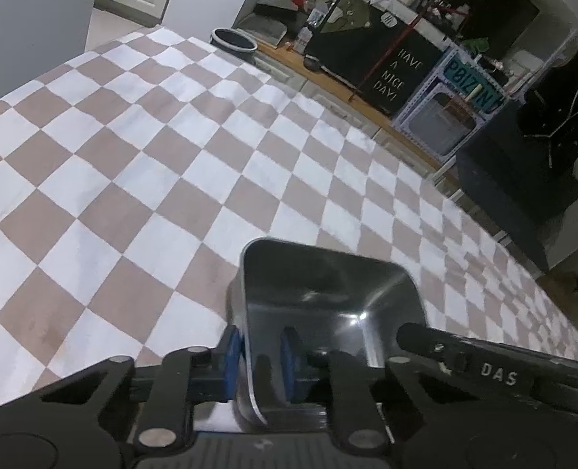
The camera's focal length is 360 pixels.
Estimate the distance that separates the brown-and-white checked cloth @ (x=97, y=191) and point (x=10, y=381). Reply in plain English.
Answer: About 133 mm apart.
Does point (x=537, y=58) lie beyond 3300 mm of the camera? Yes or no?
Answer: no
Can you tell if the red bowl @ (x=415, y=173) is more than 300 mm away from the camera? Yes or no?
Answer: No red bowl in view, so I can't say.
